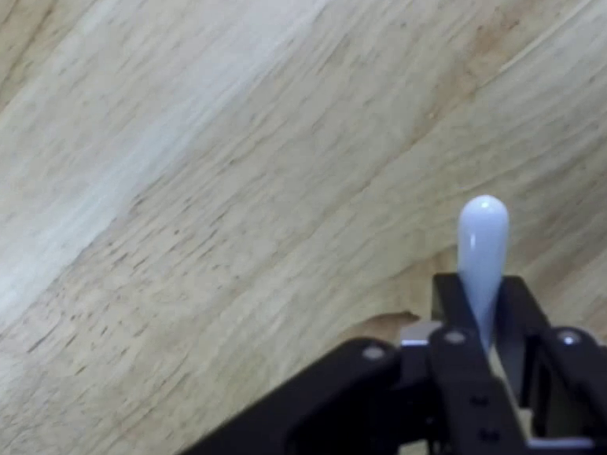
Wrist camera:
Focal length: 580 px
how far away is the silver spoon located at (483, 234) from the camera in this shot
Close to 16 centimetres.

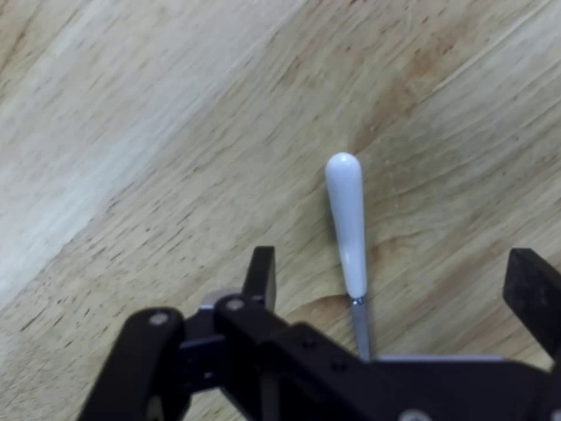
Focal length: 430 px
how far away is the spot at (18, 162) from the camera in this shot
Close to 17 centimetres.

